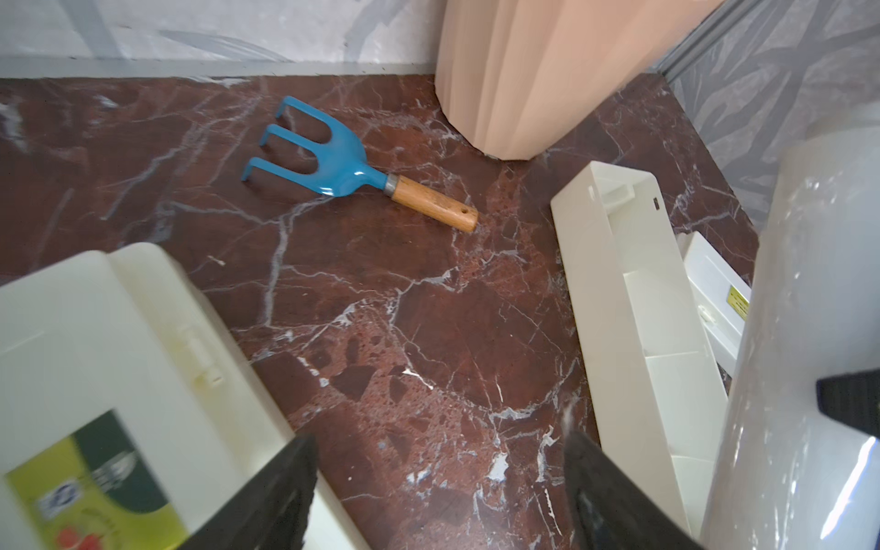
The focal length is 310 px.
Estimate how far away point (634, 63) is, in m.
0.232
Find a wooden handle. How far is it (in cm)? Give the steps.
Position in the image: (414, 195)
Edges: (395, 187), (476, 222)
Span in the image = √((476 - 395)² + (222 - 187)²) = 88 px
True span ≈ 7.8 cm
Depth = focal length · true span / span in the image = 310 · 7.8 / 88 = 27.5 cm
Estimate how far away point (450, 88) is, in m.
0.303
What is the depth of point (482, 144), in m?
0.325
